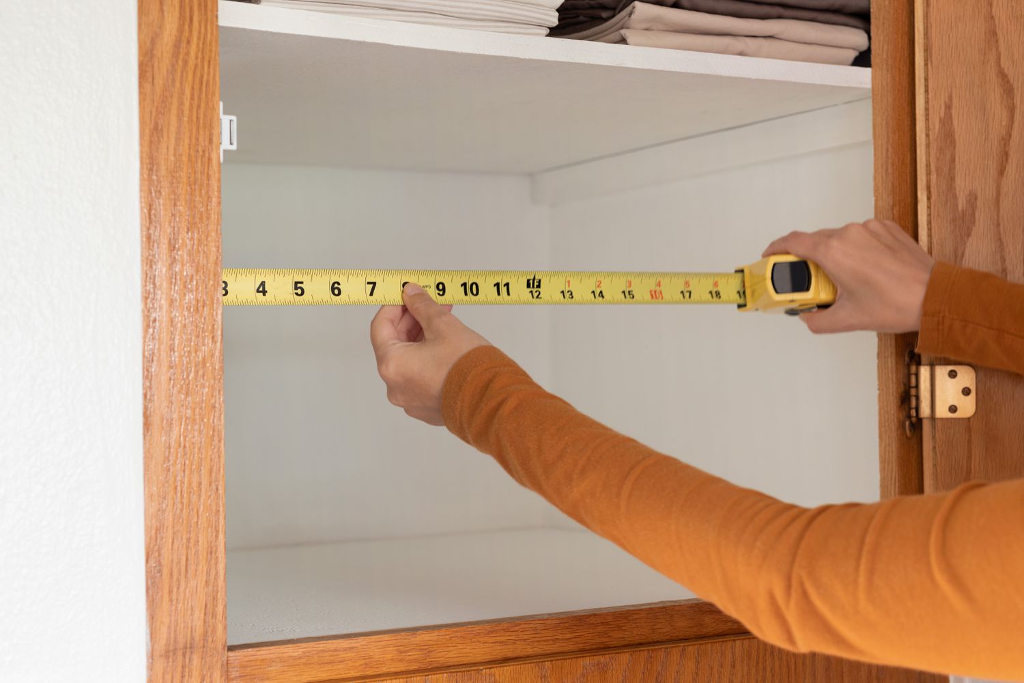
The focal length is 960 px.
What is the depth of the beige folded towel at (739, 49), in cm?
116.1
